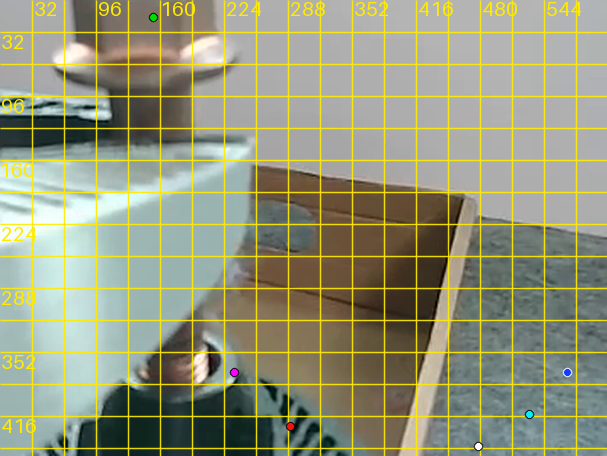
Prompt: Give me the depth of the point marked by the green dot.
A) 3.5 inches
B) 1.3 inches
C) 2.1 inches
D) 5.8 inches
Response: A) 3.5 inches

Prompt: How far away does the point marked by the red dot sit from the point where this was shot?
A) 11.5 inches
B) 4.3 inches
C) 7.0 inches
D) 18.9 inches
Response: B) 4.3 inches

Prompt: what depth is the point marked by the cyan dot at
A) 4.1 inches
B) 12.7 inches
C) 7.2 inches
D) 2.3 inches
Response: B) 12.7 inches

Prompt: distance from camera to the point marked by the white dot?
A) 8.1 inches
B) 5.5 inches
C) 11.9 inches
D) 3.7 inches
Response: C) 11.9 inches

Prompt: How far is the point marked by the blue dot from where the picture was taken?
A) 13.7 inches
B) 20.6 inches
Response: A) 13.7 inches

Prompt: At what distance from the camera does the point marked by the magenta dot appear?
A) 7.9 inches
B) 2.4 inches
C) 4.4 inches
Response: C) 4.4 inches

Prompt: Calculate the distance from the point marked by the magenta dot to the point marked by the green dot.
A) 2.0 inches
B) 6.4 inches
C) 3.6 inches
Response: A) 2.0 inches

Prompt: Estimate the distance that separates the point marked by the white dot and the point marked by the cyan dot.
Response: 1.3 inches

